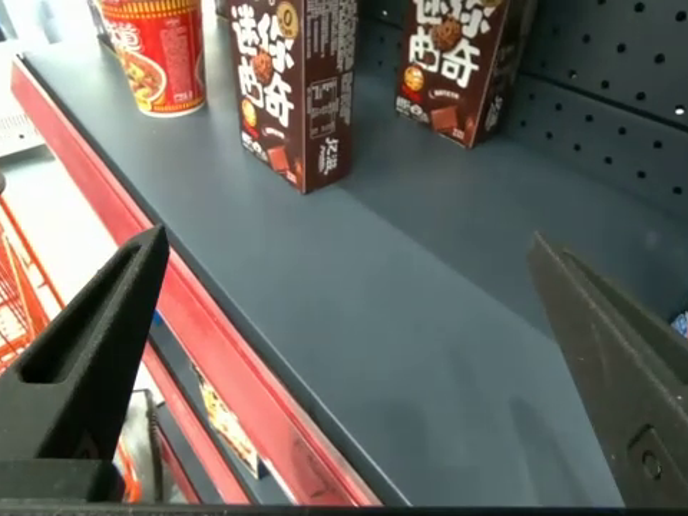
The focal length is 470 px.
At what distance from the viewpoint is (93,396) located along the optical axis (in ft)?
0.261

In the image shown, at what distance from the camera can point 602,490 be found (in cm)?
19.6

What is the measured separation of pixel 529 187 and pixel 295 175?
0.538 ft

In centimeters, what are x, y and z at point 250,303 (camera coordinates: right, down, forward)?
(-5.1, 2.4, 25.0)

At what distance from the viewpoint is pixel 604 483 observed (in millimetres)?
197

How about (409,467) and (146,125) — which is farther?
(146,125)

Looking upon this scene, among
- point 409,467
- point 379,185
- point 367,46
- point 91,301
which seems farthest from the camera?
point 367,46

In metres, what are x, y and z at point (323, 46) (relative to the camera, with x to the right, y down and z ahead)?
(-0.012, -0.122, 0.270)

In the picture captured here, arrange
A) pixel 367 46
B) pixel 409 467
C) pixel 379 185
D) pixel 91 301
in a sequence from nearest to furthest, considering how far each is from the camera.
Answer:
pixel 91 301, pixel 409 467, pixel 379 185, pixel 367 46

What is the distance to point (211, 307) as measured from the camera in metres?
0.258

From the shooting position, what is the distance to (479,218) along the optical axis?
310mm

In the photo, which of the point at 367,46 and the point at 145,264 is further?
the point at 367,46

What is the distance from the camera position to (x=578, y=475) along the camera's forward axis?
197mm

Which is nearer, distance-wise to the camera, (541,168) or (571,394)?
(571,394)

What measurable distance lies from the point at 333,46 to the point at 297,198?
0.098 meters

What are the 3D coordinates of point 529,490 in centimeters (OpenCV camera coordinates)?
(7.3, 9.3, 19.1)

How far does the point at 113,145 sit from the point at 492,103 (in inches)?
11.66

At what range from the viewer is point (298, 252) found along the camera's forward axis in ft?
0.914

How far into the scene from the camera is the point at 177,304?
28.6cm

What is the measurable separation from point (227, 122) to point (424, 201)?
184mm

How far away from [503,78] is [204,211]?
0.817 feet

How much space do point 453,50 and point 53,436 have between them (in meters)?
0.374

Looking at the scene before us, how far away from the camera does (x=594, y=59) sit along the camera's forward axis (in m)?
0.346
